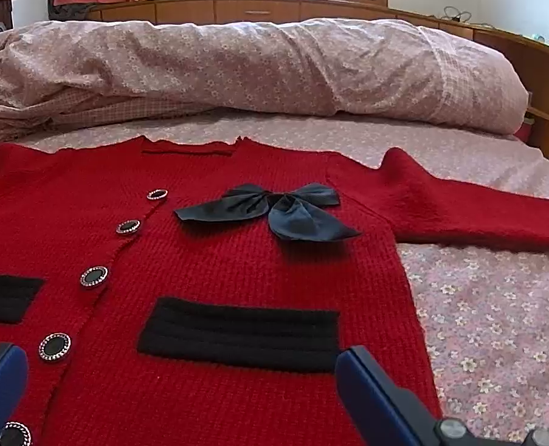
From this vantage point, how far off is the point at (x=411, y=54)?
65.8 centimeters
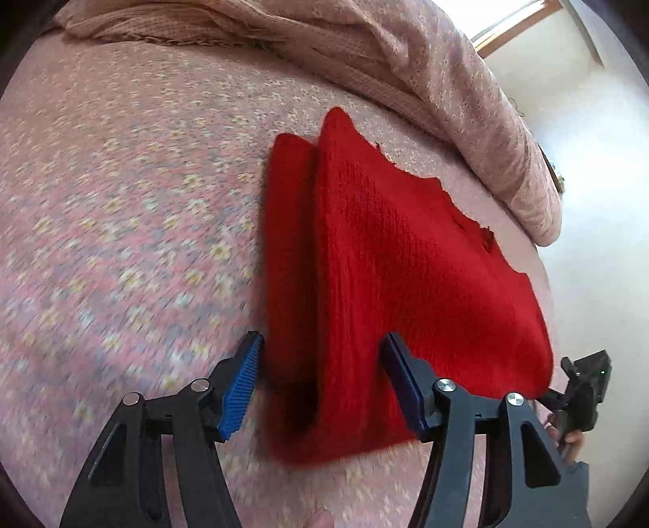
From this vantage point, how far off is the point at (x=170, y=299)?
9.9 centimeters
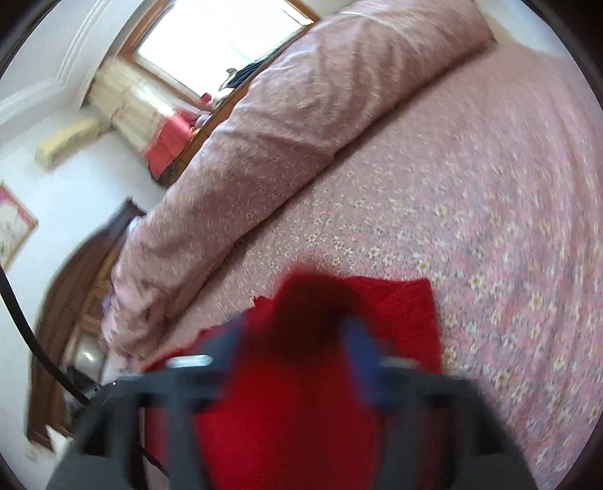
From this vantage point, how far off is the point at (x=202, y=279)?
42.6 centimeters
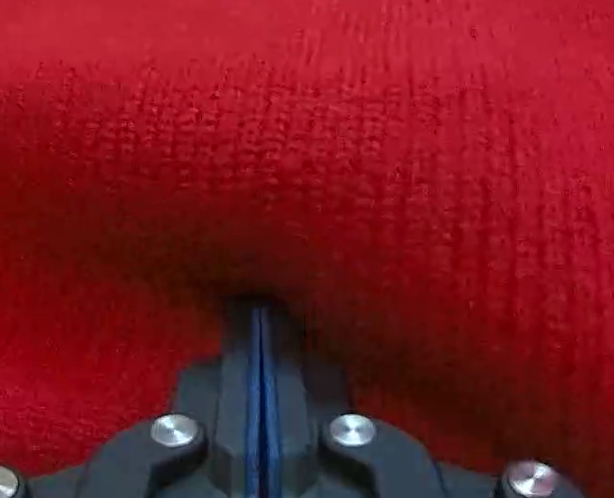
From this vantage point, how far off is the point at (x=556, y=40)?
10.8 centimeters
